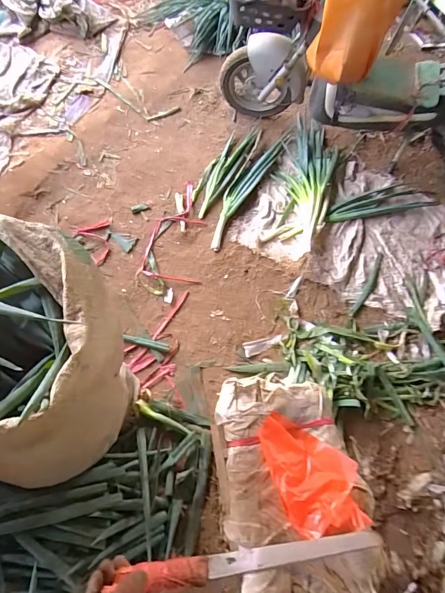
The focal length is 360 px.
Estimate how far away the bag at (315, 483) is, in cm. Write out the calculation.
Opposite edges: (276, 412), (311, 540)
Physical size ~ 28.3 cm
Size in the image = sqrt((311 - 276)**2 + (540 - 412)**2) = 133 px
Distance from the camera = focal length * physical size / size in the image = 360 * 28.3 / 133 = 76.6 cm
